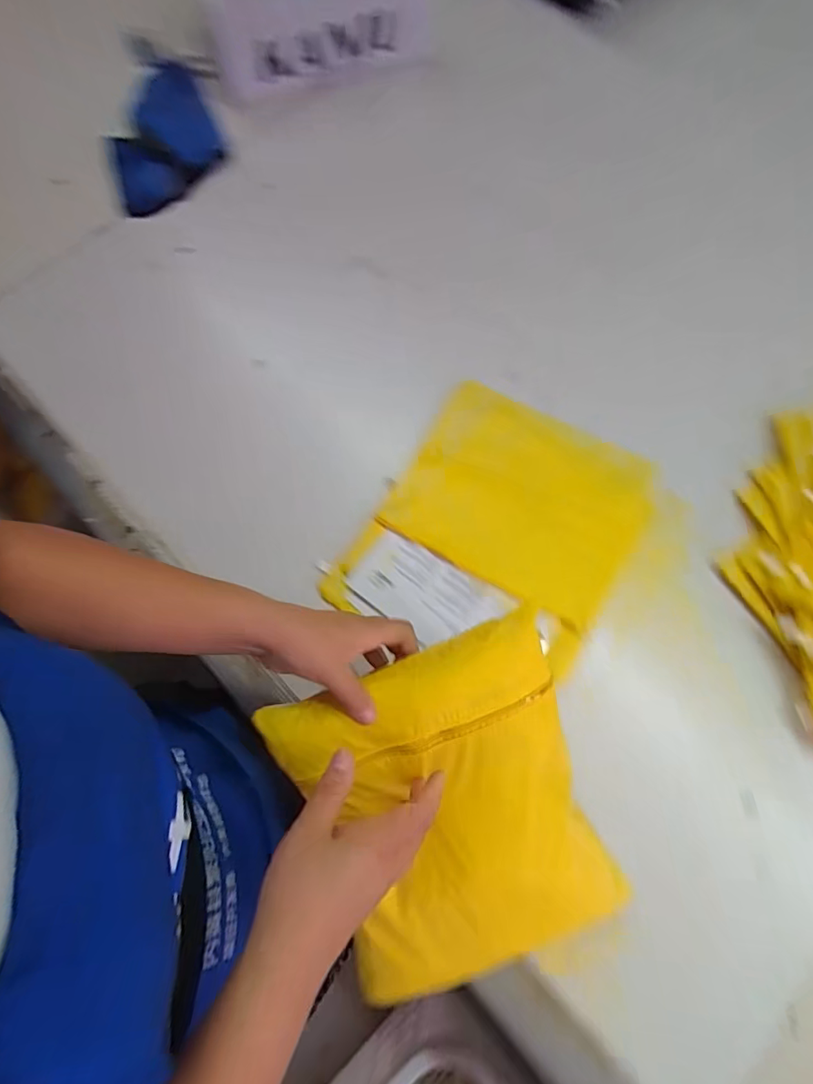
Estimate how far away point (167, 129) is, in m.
0.729
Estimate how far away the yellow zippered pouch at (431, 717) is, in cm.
39.9
